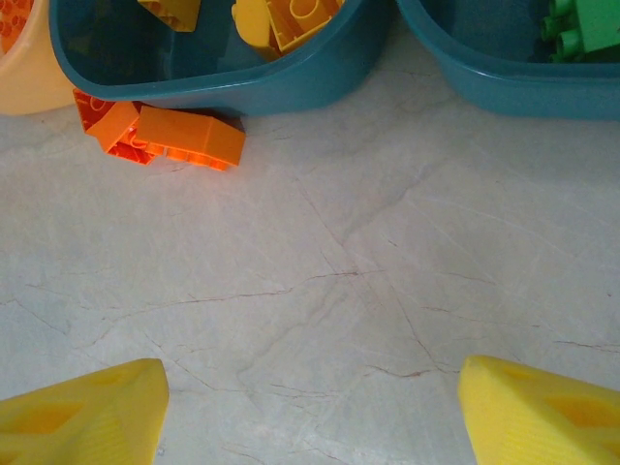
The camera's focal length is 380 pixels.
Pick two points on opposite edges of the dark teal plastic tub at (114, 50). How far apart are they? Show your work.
True size ≈ 14.8 cm
Edge pixels: (57, 57), (377, 57)
Size in pixels = 377 − 57 = 320 px
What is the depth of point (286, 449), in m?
0.196
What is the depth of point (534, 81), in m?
0.104
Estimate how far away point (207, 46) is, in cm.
22.4
